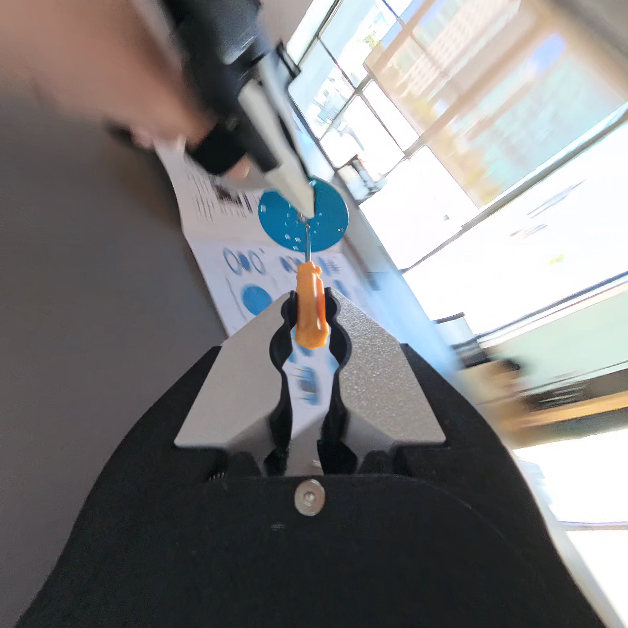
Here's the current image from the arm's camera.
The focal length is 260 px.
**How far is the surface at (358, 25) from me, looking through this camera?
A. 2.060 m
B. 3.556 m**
B.

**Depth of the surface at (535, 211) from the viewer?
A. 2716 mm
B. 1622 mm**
A.

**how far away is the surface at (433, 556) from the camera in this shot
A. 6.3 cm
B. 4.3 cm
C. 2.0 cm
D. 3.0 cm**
B.

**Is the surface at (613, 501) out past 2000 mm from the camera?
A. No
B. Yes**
B.

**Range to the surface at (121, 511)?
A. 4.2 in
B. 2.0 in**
B.

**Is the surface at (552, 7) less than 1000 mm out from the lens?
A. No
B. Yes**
A.

